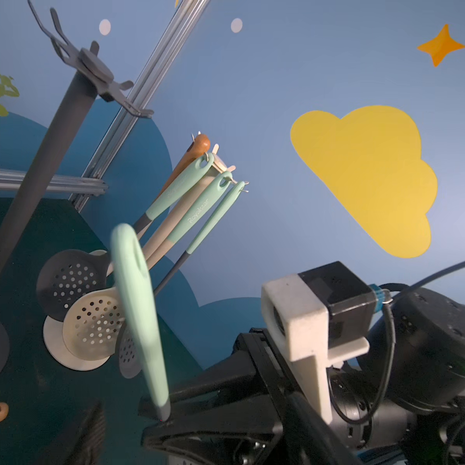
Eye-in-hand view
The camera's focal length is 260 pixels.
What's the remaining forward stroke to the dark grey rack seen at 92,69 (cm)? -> 15.0 cm.
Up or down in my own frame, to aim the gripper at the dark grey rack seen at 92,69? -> Up.
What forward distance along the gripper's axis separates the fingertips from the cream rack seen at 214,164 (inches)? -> 10.3 in.
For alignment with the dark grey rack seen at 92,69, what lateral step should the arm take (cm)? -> 7.0 cm to the left.
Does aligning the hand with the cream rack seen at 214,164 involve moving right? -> Yes.
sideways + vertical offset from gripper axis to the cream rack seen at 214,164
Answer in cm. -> 2.5 cm to the right / 3.4 cm up.
